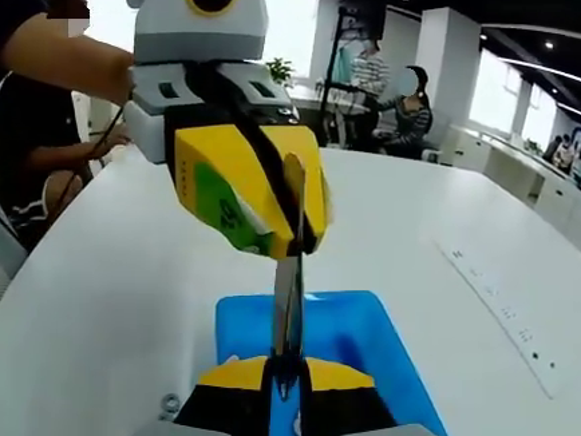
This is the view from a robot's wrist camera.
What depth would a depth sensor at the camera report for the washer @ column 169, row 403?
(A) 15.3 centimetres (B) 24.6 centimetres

(A)

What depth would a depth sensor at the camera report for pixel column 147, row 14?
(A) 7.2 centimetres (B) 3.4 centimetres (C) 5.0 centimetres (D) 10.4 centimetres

(D)

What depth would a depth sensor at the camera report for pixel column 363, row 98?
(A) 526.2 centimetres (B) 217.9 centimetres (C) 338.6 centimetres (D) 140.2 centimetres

(B)

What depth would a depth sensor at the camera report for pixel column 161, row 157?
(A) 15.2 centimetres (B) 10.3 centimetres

(B)

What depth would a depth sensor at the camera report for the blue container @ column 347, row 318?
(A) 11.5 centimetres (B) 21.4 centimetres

(B)

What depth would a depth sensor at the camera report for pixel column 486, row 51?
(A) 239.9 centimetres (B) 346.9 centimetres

(B)

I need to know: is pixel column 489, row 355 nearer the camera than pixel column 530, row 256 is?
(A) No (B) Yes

(B)

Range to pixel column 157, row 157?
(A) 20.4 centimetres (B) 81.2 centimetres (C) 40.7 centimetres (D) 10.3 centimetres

(D)

